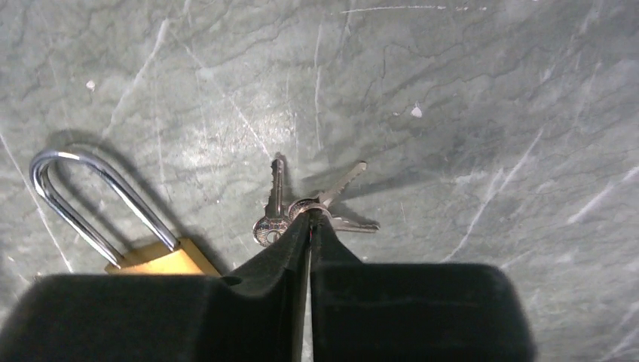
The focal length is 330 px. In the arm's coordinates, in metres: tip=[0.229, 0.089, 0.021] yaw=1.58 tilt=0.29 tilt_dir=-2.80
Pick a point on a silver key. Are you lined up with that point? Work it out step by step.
Silver key: pixel (318, 203)
Where the gripper would land: (316, 202)
Offset right in the image ≈ 0.001 m
Offset up in the image ≈ 0.000 m
Image right, in the arm's axes = (cos(yaw), sin(yaw)) = (cos(1.58), sin(1.58)) = (-0.009, 1.000)
Image up, in the arm's axes = (-sin(yaw), cos(yaw)) = (-1.000, -0.009)
Move = offset right * image right + offset up * image up = 0.001 * (-0.009, 1.000) + 0.000 * (-1.000, -0.009) = (0.000, 0.001) m
New position = tip + move = (0.229, 0.089) + (0.000, 0.001) = (0.229, 0.090) m
Length of the move = sqrt(0.000^2 + 0.001^2) = 0.001 m
Lined up (within 0.02 m)? 0.001 < 0.02, so yes
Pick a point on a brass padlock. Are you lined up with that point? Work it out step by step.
Brass padlock: pixel (172, 256)
Where the gripper would land: (316, 202)
Offset right in the image ≈ -0.076 m
Offset up in the image ≈ -0.031 m
Image right, in the arm's axes = (cos(yaw), sin(yaw)) = (cos(1.58), sin(1.58)) = (-0.009, 1.000)
Image up, in the arm's axes = (-sin(yaw), cos(yaw)) = (-1.000, -0.009)
Move = offset right * image right + offset up * image up = -0.076 * (-0.009, 1.000) + (-0.031) * (-1.000, -0.009) = (0.032, -0.076) m
New position = tip + move = (0.229, 0.089) + (0.032, -0.076) = (0.261, 0.013) m
Length of the move = sqrt(0.032^2 + (-0.076)^2) = 0.082 m
Lined up (within 0.02 m)? 0.082 >= 0.02, so no
